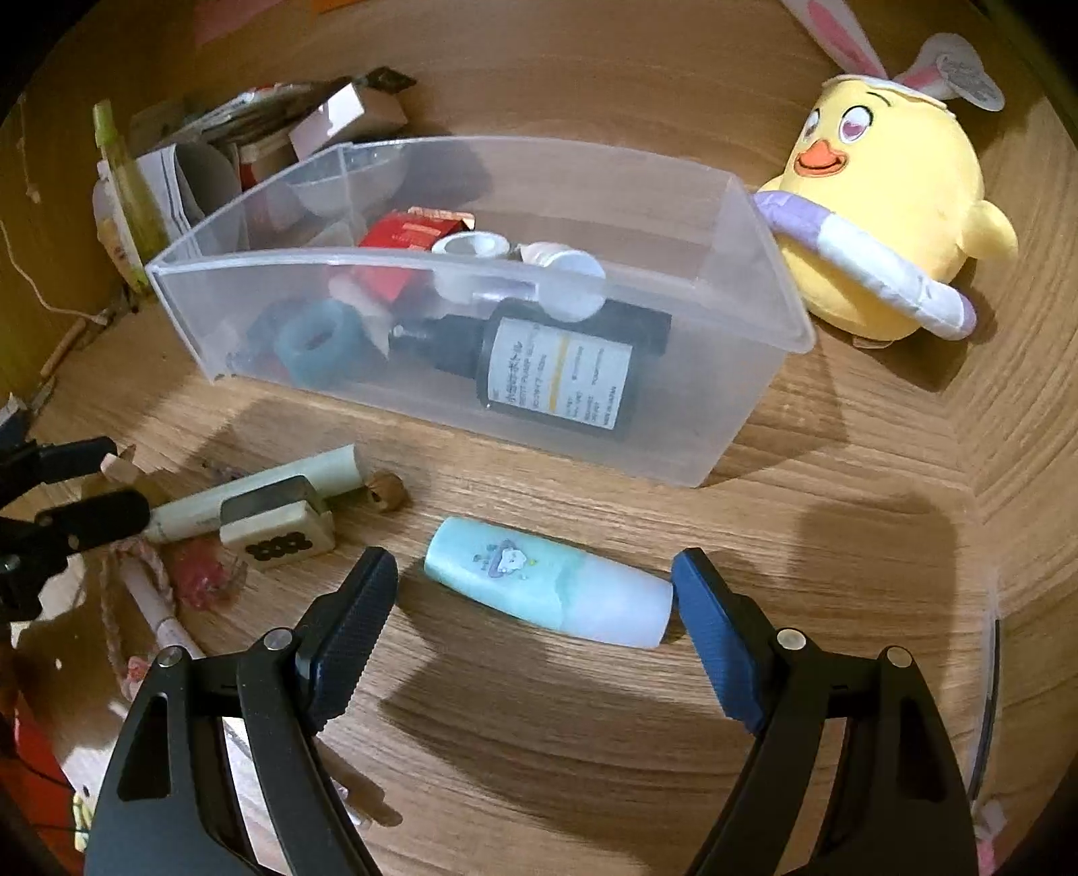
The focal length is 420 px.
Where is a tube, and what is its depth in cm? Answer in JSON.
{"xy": [549, 591], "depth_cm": 10.6}
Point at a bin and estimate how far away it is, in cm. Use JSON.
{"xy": [471, 378], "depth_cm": 13.1}
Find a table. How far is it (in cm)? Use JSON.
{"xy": [843, 539], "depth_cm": 12.7}
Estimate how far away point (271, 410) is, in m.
0.165
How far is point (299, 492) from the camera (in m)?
0.113
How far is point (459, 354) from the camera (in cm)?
12.3
